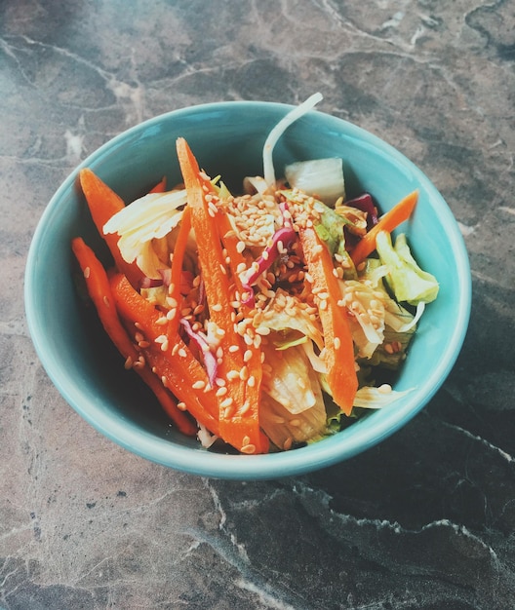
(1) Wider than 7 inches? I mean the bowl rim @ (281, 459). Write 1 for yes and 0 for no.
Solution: 0
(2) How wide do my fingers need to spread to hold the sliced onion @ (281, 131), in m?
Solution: 0.004 metres
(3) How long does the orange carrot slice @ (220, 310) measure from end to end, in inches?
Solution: 4.1 inches
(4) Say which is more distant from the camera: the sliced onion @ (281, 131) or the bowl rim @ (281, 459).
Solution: the sliced onion
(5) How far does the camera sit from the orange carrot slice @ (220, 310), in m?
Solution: 0.332 metres
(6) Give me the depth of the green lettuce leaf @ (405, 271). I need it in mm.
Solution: 343 millimetres
